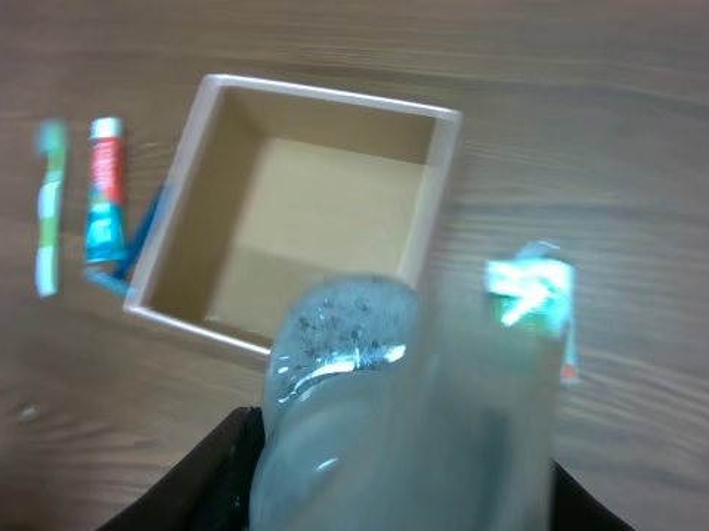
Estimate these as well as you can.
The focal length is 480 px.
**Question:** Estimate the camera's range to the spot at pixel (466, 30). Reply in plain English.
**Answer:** The spot at pixel (466, 30) has a depth from the camera of 0.435 metres.

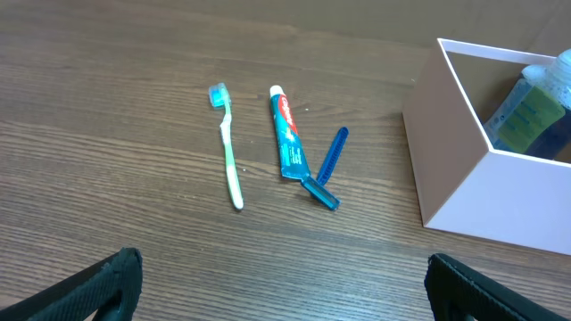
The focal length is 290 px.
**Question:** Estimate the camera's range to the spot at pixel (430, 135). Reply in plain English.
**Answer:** The spot at pixel (430, 135) has a depth from the camera of 0.285 metres.

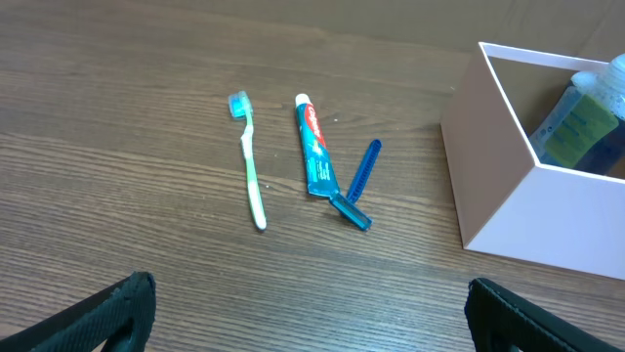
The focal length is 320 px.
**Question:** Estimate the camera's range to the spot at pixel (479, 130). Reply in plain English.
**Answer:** The spot at pixel (479, 130) has a depth from the camera of 0.274 metres.

